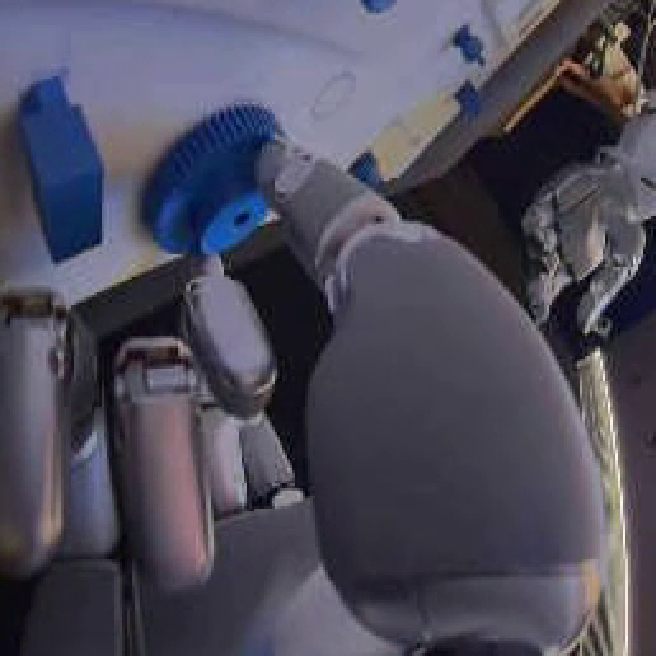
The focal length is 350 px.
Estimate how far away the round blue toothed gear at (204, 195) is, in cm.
11.2
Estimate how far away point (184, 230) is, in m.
0.12
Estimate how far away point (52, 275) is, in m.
0.10
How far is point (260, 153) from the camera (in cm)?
11.3
